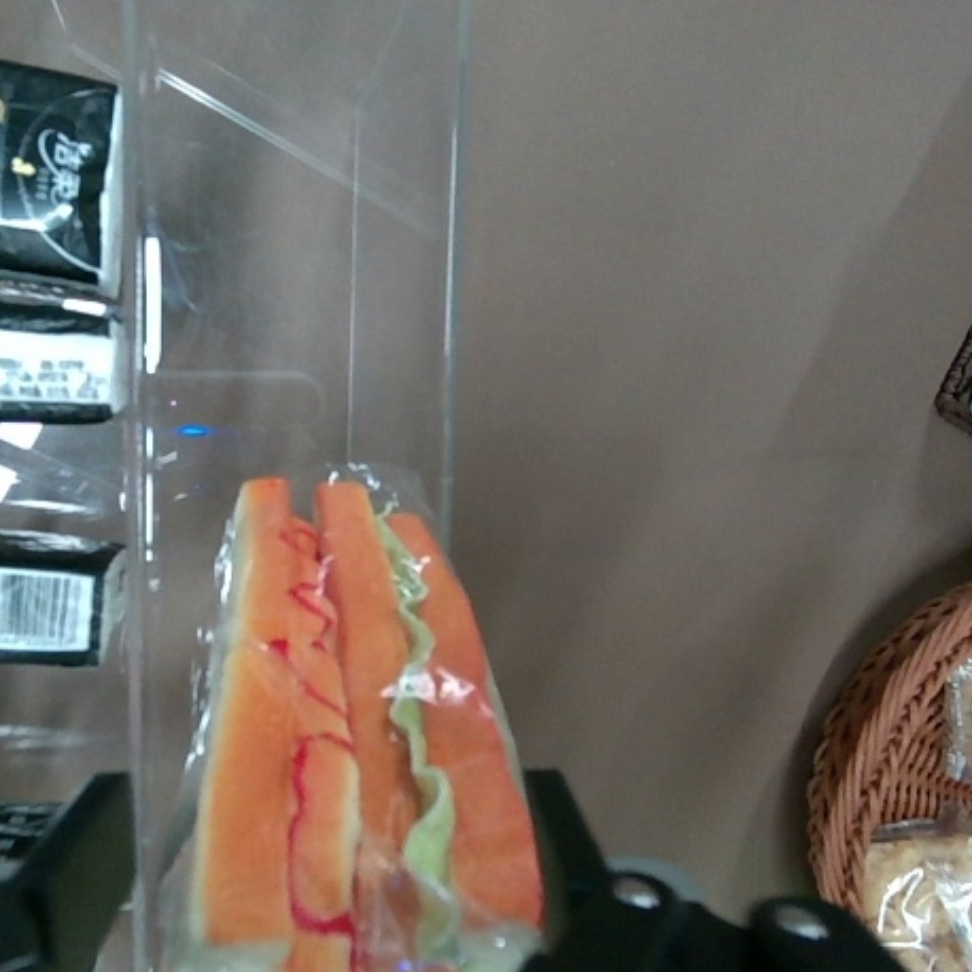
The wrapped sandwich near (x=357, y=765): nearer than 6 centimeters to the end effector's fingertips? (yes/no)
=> yes
